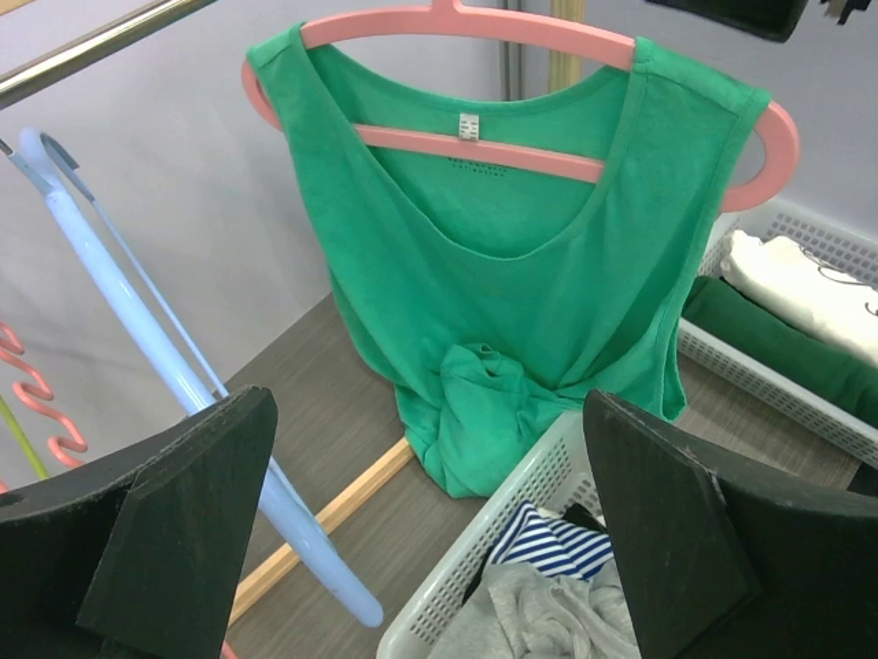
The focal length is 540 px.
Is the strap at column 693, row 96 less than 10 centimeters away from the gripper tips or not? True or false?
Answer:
False.
